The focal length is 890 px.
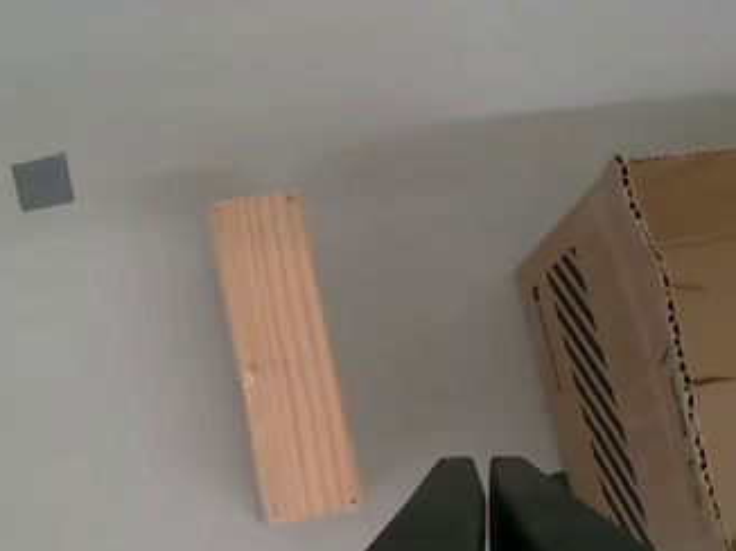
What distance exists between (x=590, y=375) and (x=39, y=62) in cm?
27.9

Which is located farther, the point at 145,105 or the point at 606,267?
the point at 145,105

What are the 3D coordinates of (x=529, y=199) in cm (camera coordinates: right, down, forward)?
(7.6, -3.5, 42.5)

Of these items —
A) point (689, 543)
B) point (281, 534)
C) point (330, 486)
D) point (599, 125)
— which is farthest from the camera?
point (599, 125)

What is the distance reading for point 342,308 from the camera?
1.305 feet

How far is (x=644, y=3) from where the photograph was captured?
46.6 centimetres

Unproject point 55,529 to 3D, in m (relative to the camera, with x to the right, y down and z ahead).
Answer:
(-0.125, 0.102, 0.352)

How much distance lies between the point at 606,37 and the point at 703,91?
0.057 m

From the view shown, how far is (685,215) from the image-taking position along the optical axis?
389 mm

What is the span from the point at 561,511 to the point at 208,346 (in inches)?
12.25

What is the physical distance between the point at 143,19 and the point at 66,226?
0.107m

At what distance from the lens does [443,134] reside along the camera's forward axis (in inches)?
16.90

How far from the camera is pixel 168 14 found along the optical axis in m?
0.429

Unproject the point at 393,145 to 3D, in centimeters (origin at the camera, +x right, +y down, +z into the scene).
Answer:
(1.2, -6.0, 42.4)

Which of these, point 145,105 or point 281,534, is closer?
point 281,534

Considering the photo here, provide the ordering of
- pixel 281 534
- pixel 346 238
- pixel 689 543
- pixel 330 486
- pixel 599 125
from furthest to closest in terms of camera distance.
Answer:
pixel 599 125
pixel 346 238
pixel 281 534
pixel 330 486
pixel 689 543

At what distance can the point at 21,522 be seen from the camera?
0.351 metres

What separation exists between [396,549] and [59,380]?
0.323 meters

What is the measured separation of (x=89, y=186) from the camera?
1.308 ft

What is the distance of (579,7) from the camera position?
46.0 centimetres

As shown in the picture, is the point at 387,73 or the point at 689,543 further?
the point at 387,73

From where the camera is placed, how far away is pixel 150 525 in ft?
1.174

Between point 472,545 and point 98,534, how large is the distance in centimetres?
31.1
